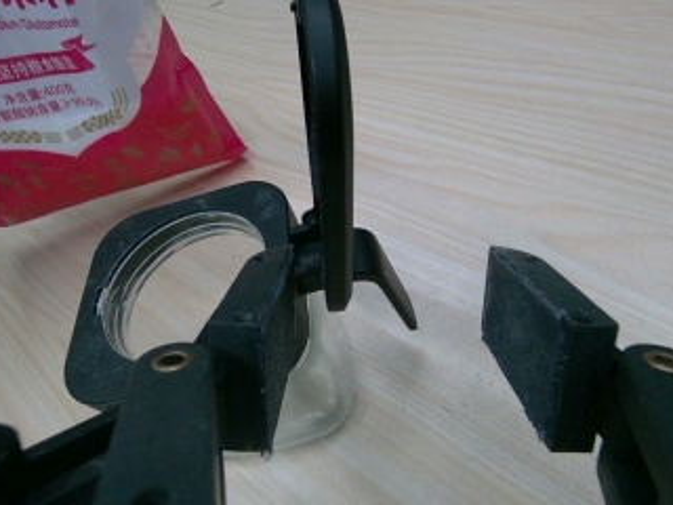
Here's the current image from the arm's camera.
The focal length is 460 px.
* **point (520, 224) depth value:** 0.224 m
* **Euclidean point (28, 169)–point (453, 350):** 0.254 m
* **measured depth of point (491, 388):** 0.183 m
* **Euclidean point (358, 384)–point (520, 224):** 0.112 m
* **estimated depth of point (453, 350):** 0.196 m
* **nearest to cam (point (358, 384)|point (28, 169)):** point (358, 384)
